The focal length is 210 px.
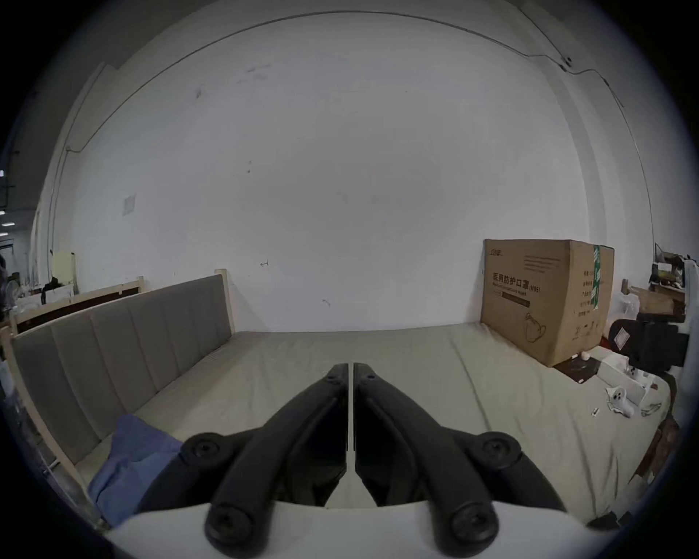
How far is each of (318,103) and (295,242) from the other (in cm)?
86.0

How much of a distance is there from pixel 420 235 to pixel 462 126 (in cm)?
78.3

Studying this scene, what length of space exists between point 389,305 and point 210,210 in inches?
47.50

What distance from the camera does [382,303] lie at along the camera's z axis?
3.641 ft

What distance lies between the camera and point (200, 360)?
0.745 metres

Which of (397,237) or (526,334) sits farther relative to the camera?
(397,237)

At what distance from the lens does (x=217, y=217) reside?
3.426 feet

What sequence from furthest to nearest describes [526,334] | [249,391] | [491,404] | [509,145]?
[509,145] → [526,334] → [249,391] → [491,404]

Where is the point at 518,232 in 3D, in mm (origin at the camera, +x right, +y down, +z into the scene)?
(1092, -312, 1023)

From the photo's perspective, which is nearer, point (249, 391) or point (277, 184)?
point (249, 391)

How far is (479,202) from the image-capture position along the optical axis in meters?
1.004

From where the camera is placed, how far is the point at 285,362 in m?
0.786

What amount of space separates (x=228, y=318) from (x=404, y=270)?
3.427 ft

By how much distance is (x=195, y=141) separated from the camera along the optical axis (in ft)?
3.125

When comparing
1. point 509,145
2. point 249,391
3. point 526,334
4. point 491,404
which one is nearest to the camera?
point 491,404

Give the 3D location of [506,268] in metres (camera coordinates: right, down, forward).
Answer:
(0.807, -0.064, 0.866)

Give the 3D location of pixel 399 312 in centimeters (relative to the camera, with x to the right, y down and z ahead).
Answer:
(27.7, 17.5, 111.6)

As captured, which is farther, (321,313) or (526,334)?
(321,313)

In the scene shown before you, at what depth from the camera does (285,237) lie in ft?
3.482

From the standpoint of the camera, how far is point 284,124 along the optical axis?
0.950 m

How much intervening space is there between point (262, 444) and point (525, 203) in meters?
1.607

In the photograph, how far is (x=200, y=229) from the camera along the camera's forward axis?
3.459ft

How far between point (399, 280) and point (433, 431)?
1065mm
